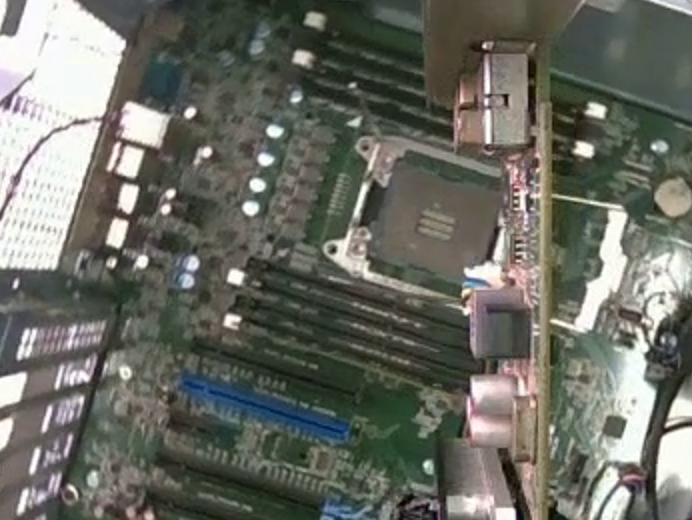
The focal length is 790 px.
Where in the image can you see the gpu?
[537, 407]

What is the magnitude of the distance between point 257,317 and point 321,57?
137 millimetres

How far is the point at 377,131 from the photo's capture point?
16.17 inches

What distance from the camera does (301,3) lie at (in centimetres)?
41.7

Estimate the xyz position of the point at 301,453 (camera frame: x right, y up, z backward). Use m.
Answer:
(-0.023, -0.100, -0.410)

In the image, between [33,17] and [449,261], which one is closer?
[33,17]

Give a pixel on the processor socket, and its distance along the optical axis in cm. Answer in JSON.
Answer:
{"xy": [419, 219], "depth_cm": 40.7}

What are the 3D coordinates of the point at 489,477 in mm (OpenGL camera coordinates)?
(24, -36, -128)

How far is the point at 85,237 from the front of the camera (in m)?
0.40

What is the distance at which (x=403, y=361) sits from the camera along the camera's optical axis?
1.330 feet

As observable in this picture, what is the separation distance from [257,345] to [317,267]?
2.00 inches

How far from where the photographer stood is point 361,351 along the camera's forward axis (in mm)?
408

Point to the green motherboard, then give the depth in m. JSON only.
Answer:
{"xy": [287, 289], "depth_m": 0.411}

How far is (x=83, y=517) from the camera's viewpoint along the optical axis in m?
0.42

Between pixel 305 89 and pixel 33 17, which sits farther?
pixel 305 89

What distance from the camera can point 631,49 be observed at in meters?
0.33

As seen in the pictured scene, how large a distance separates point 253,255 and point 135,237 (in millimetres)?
60

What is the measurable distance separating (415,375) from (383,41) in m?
0.17

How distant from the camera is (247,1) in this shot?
0.42 meters

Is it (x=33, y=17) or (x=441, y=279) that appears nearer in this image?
(x=33, y=17)
